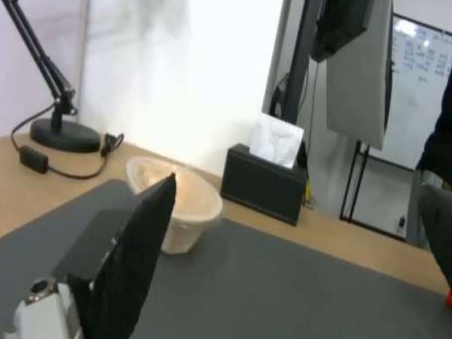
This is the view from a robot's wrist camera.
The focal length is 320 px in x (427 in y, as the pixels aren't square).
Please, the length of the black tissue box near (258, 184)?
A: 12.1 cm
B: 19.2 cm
B
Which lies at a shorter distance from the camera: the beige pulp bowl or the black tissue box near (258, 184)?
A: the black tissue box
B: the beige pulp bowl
B
